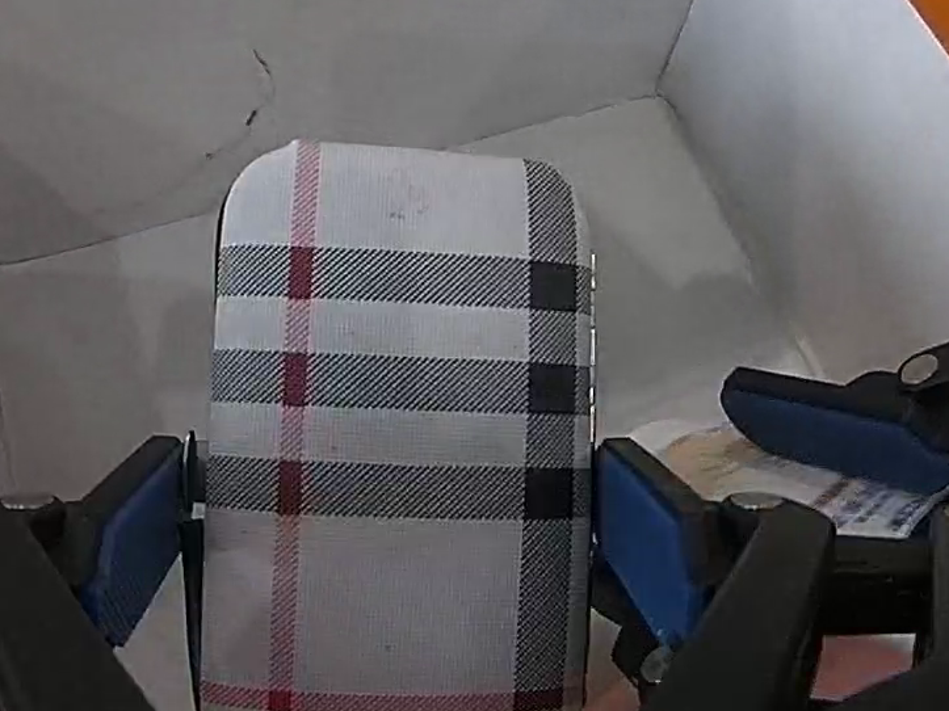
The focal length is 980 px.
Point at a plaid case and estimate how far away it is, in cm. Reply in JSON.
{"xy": [399, 436], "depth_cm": 13.3}
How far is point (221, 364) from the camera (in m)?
0.136
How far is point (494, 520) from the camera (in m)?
0.132
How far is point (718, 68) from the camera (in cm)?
25.0
